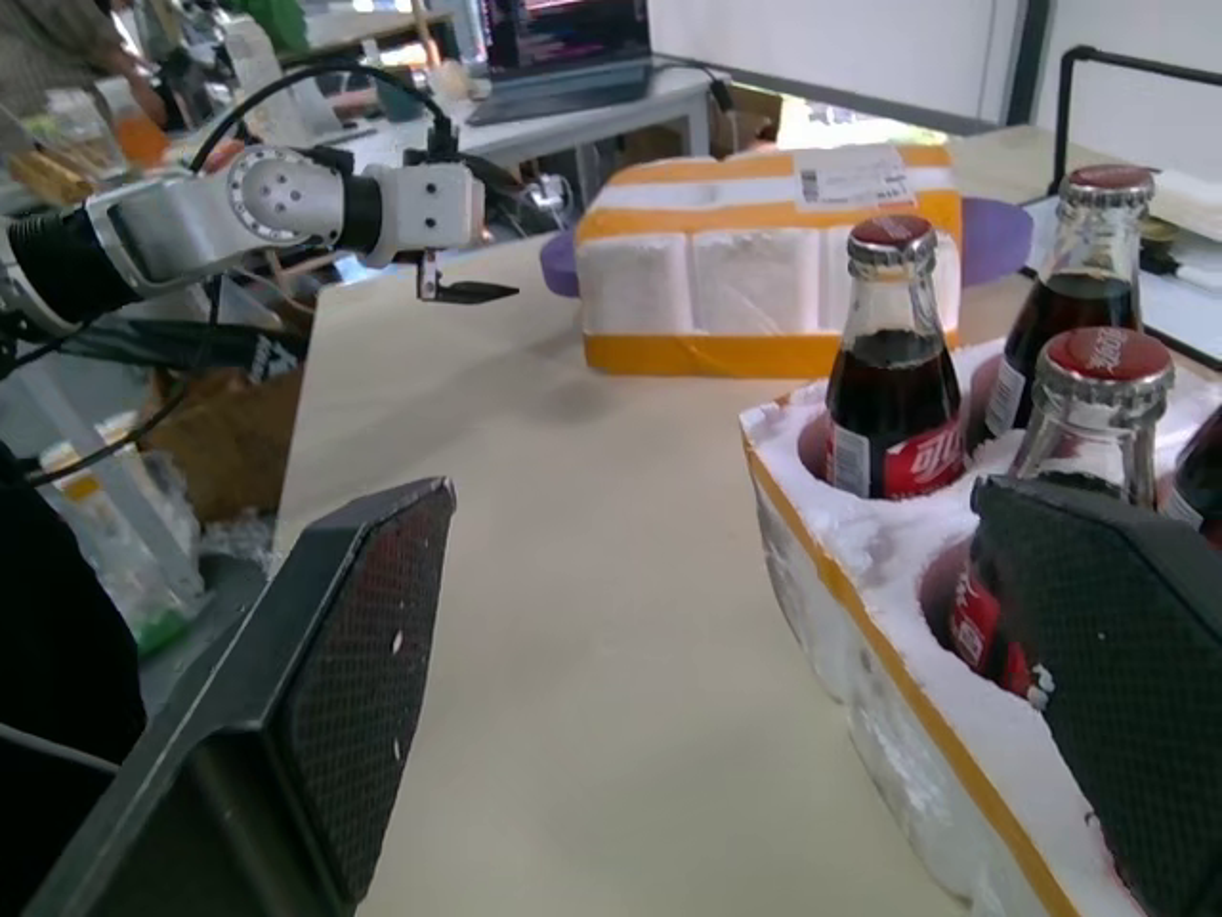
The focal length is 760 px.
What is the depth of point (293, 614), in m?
0.07
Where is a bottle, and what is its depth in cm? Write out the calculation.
Pixel: (892, 386)
Opposite edges: (894, 216), (894, 497)
Span in the image = 497 - 216 = 281 px
Real span ≈ 9.1 cm
Depth = focal length × real span / span in the image = 760 × 9.1 / 281 = 24.6 cm
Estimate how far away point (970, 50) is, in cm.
91.6
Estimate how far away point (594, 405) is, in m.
0.51
